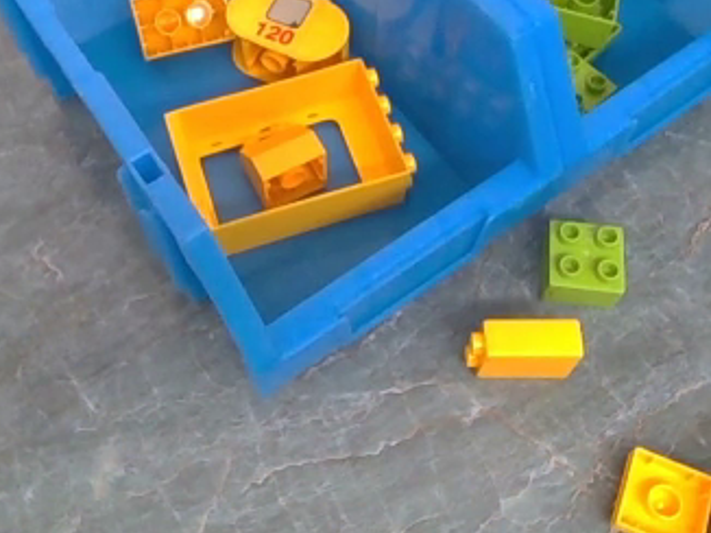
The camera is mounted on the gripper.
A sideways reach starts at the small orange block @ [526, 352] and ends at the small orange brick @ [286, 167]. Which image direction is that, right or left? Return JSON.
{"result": "left"}

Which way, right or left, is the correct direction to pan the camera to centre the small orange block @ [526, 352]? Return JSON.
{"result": "right"}

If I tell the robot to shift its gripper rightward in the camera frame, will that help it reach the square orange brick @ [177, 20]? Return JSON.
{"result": "no"}

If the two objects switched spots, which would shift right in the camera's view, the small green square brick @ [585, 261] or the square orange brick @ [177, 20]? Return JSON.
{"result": "the square orange brick"}

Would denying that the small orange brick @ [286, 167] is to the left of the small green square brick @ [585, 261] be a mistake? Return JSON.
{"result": "yes"}

